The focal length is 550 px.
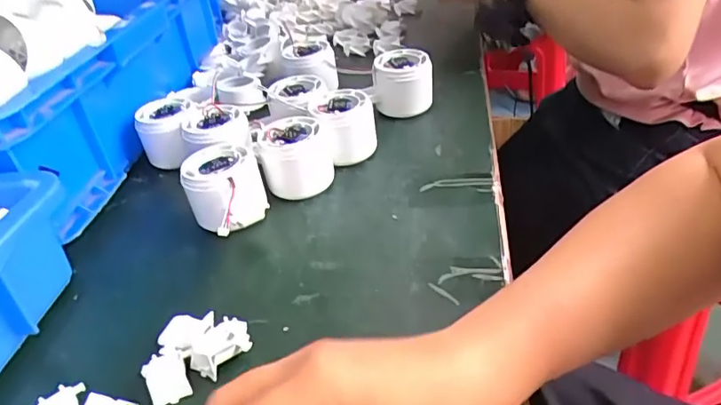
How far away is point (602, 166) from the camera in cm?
71.4

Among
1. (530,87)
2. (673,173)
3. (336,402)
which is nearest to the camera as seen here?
(336,402)

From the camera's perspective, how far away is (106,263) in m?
0.413

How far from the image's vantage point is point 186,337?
1.094 feet

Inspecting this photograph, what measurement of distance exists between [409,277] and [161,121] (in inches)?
11.27

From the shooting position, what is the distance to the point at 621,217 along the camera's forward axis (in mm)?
317

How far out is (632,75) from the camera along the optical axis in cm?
54.9

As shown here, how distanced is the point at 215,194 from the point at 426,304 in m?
0.175

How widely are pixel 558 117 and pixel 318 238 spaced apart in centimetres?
57.7

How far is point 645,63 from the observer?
53.3 cm

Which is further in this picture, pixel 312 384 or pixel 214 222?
pixel 214 222

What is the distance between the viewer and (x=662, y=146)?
68.9 centimetres

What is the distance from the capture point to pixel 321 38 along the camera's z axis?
0.733 m

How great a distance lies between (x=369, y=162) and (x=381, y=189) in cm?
4.9

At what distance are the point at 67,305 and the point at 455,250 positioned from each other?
0.273 meters

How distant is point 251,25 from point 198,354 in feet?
1.848

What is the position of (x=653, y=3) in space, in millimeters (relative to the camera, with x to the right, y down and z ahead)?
(263, -179, 490)

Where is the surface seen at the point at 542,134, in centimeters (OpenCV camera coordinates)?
(27.6, -10.3, 83.0)

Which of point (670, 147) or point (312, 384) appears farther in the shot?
point (670, 147)

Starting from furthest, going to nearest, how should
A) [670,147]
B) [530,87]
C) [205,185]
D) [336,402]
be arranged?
[530,87]
[670,147]
[205,185]
[336,402]

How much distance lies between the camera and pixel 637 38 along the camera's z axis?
0.527m

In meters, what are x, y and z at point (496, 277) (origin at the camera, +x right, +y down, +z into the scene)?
(0.088, 0.049, 0.353)

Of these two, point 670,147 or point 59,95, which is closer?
point 59,95
